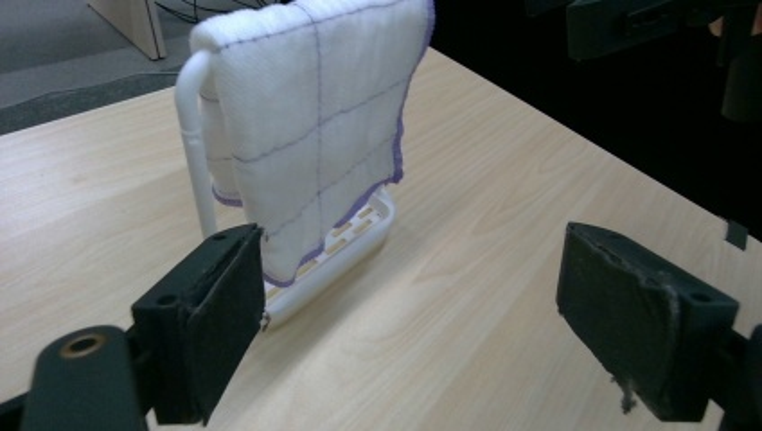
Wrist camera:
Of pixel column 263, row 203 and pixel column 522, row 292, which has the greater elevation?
pixel column 263, row 203
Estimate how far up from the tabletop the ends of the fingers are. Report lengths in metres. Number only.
0.180
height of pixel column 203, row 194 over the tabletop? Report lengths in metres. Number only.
0.130
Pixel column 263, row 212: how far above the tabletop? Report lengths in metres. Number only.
0.125
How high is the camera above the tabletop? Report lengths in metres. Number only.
0.267
